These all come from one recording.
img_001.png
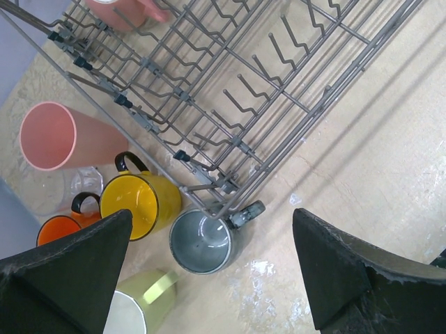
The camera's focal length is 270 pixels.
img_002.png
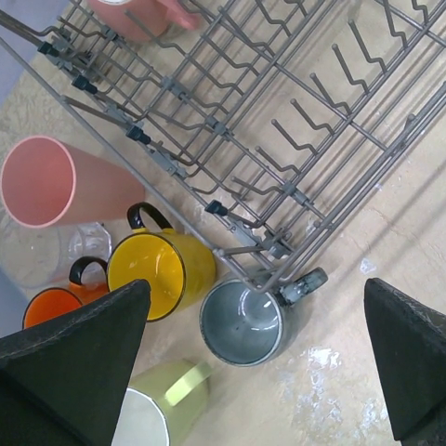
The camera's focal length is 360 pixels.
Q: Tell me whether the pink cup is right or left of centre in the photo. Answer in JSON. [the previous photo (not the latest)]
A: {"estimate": "left"}
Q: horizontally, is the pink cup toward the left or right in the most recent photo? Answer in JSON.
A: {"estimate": "left"}
